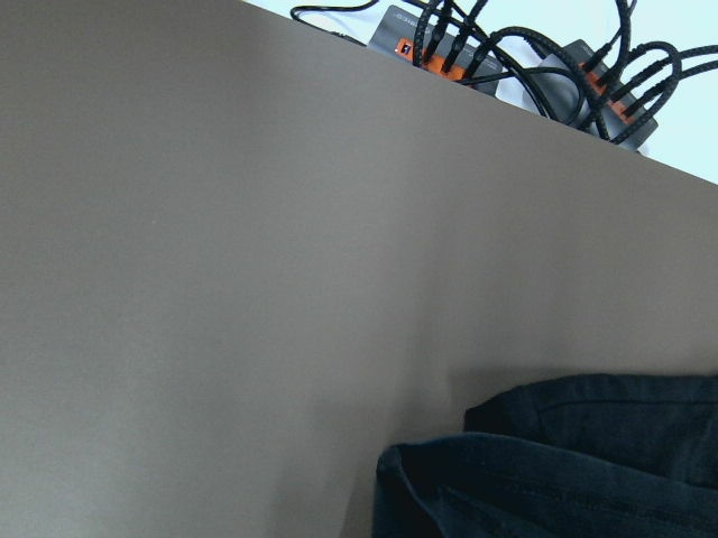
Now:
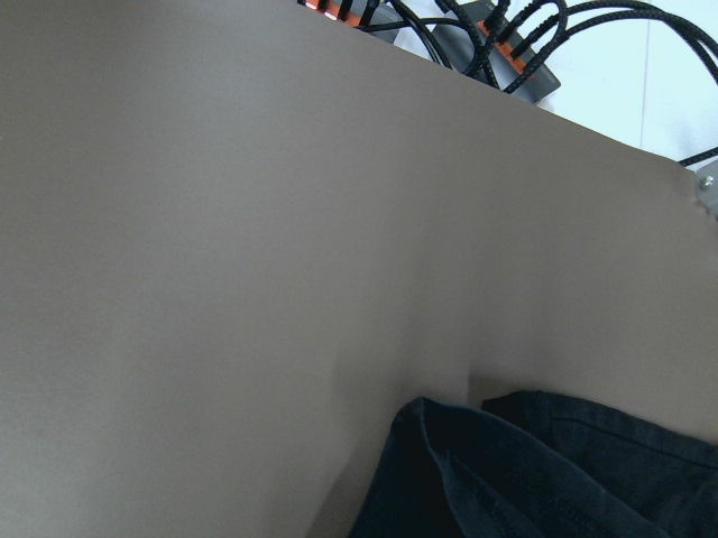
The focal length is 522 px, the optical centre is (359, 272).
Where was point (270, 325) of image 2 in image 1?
[407, 401]
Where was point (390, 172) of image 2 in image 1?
[513, 237]
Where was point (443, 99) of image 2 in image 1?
[560, 158]
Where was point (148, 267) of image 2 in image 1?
[290, 344]
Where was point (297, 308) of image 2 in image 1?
[431, 382]
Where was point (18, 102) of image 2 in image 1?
[161, 181]
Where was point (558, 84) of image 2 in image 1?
[656, 126]
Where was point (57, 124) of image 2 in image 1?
[199, 202]
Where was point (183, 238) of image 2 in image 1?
[320, 313]
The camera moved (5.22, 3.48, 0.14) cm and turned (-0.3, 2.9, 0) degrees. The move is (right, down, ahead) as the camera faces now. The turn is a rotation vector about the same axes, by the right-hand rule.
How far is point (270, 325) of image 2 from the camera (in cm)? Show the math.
Match in image 1: (407, 401)
Lens distortion: small
Corrected for the turn = (407, 401) rotated by (0.3, -2.9, 0) degrees = (380, 398)
Shift in x = 380 − 270 = 110 px
Pixels from centre = 380 − 359 = 21 px
Depth = (focal length × move right − pixels from centre × move ahead) ÷ shift = (522 × 5.22 − 21 × 0.14) ÷ 110 = (2724.84 − 2.94) ÷ 110 = 2721.9 ÷ 110 = 24.7 cm
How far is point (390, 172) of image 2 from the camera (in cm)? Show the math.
Match in image 1: (513, 237)
Lens distortion: small
Corrected for the turn = (513, 237) rotated by (0.3, -2.9, 0) degrees = (485, 235)
Shift in x = 485 − 390 = 95 px
Pixels from centre = 485 − 359 = 126 px
Depth = (focal length × move right − pixels from centre × move ahead) ÷ shift = (522 × 5.22 − 126 × 0.14) ÷ 95 = (2724.84 − 17.64) ÷ 95 = 2707.2 ÷ 95 = 28.5 cm
